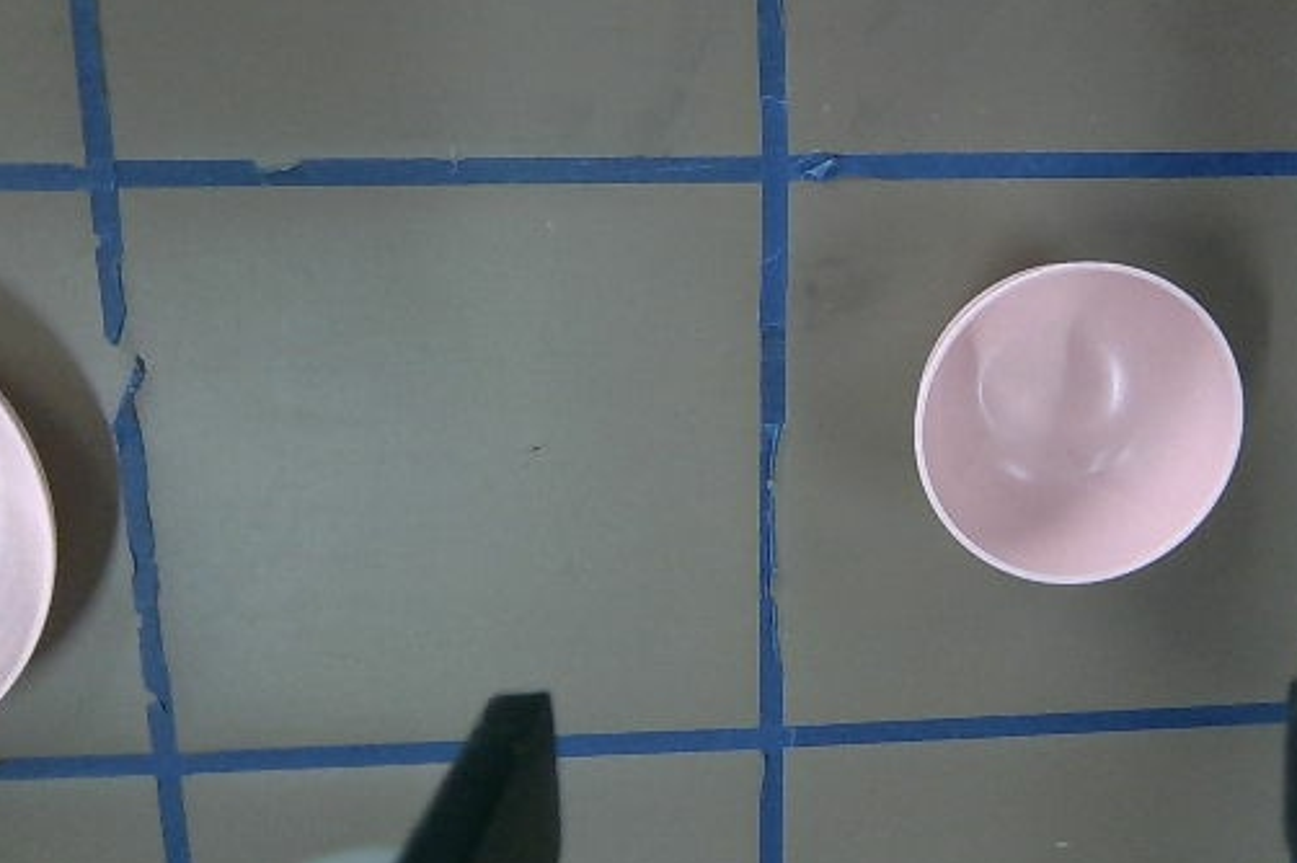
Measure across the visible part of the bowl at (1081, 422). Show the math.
Physical size ≈ 11.7 cm
Edges: (1078, 262), (1078, 585)
Size in the image = 585 − 262 = 323 px
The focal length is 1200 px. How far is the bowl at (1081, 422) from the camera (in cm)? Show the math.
Depth = focal length × physical size / size in the image = 1200 × 11.7 / 323 = 43.5 cm
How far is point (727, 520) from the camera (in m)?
0.476
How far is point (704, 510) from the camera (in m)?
0.474
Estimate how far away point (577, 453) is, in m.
0.464
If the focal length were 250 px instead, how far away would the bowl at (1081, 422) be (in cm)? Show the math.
Depth = focal length × physical size / size in the image = 250 × 11.7 / 323 = 9.1 cm
